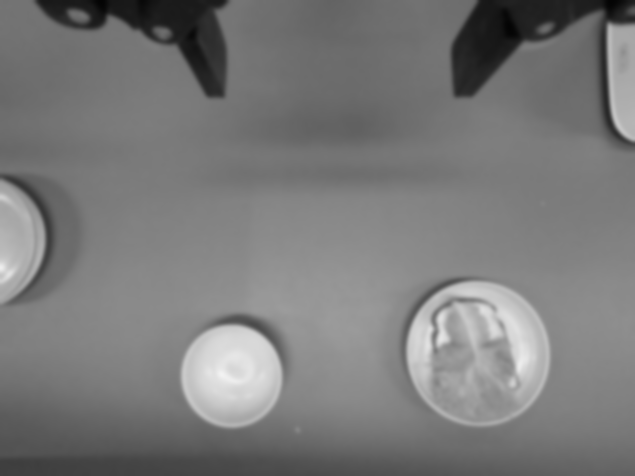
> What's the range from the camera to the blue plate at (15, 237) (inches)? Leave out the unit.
22.0
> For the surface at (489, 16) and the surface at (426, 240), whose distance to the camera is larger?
surface at (426, 240)
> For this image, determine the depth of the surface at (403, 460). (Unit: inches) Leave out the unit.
21.7
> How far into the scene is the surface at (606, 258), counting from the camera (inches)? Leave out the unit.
22.2
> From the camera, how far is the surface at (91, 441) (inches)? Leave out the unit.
22.1
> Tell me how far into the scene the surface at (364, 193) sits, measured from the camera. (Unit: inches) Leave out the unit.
22.6
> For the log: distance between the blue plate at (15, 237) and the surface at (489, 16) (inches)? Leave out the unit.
26.2
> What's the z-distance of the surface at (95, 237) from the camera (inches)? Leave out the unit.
22.8
